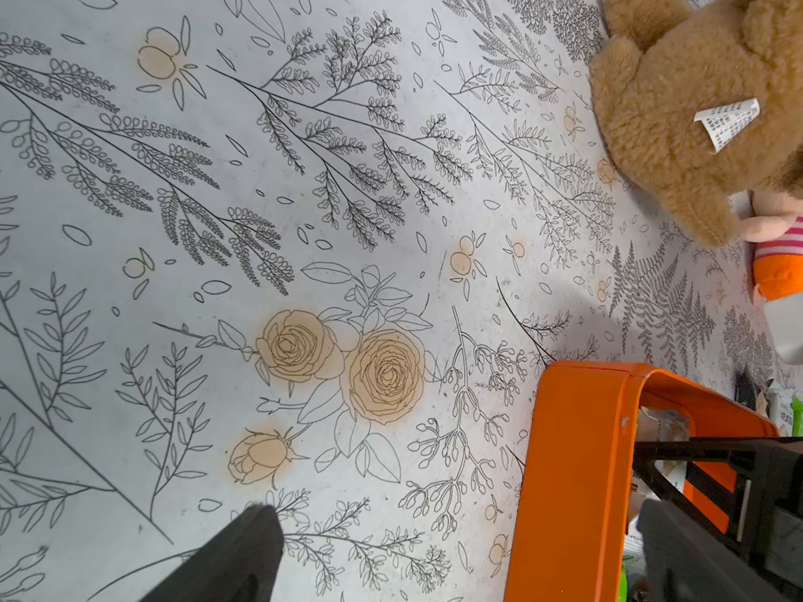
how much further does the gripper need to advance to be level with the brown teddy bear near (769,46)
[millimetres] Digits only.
174
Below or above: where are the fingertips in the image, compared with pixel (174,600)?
above
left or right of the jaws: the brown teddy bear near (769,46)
right
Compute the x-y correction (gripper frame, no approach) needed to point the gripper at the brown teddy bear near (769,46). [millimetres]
right by 166, then up by 107
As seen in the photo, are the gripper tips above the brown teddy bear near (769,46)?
no
